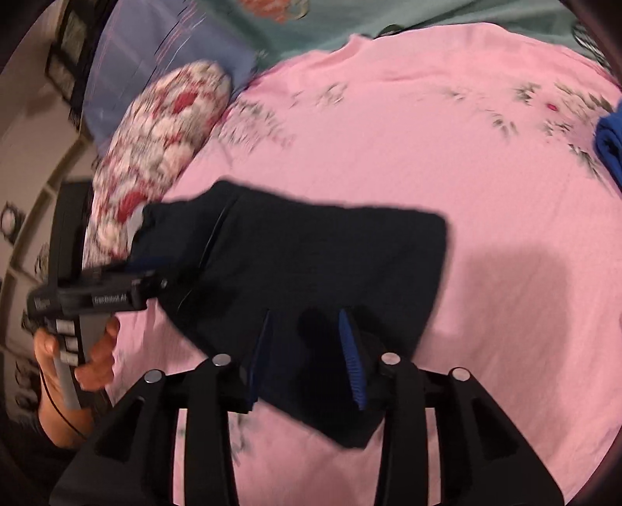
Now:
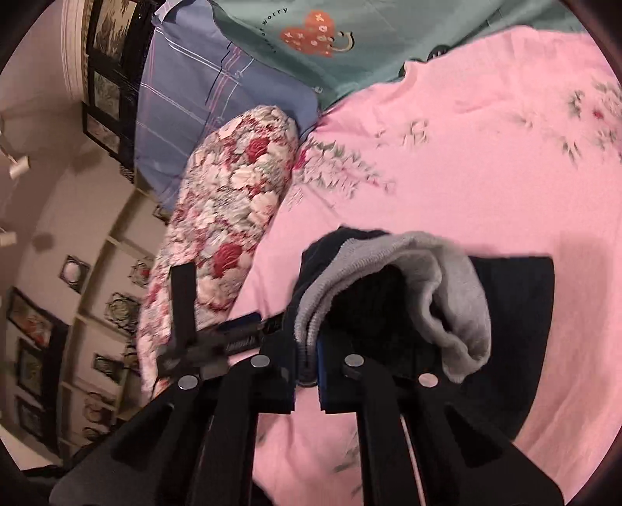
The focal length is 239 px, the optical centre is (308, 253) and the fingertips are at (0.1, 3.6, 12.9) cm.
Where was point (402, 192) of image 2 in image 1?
[297, 148]
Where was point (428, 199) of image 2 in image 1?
[320, 154]
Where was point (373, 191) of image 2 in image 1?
[271, 146]
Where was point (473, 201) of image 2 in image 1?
[367, 158]
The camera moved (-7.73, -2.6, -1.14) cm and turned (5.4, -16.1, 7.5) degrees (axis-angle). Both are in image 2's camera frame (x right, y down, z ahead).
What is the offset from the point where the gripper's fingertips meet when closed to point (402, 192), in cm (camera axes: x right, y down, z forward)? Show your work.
Same point in image 1: (297, 148)
Lens distortion: too large to triangulate
Estimated depth: about 29.9 cm
Right of the camera: about 12.8 cm
Down from the camera: about -8.3 cm
Offset = (right, down, depth) - fingertips = (12.8, -8.3, 29.9) - (0.1, 3.6, 12.9) = (12.7, -11.9, 17.0) cm
Would the fingertips close on that exact spot? no
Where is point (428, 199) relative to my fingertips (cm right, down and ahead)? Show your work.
Same point in image 1: (320, 154)
Lens distortion: too large to triangulate
Estimated depth: about 26.2 cm
Right of the camera: about 14.8 cm
Down from the camera: about -6.7 cm
Offset = (right, down, depth) - fingertips = (14.8, -6.7, 26.2) - (0.1, 3.6, 12.9) = (14.7, -10.3, 13.3) cm
Would the fingertips close on that exact spot? no
